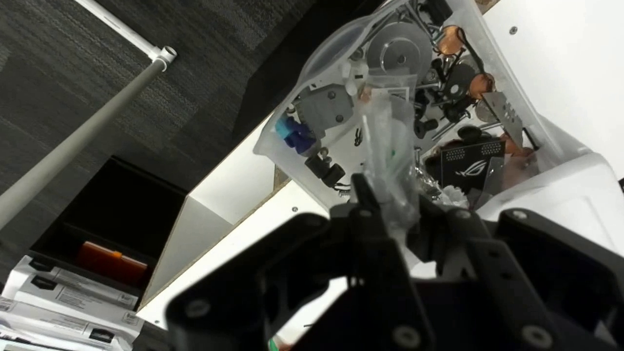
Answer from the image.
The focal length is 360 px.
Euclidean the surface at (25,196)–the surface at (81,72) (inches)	28
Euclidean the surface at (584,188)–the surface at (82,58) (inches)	52
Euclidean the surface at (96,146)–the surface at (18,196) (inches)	29
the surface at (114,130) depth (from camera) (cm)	124
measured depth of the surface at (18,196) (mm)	589
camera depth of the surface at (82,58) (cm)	112
